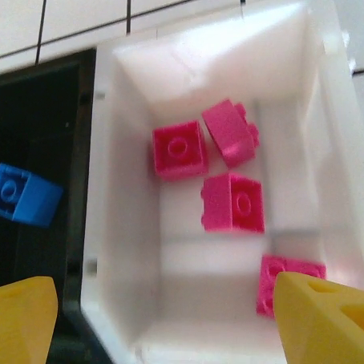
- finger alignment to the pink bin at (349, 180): 7.1 cm to the right and 1.8 cm up.
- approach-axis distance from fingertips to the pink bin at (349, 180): 3.8 cm.
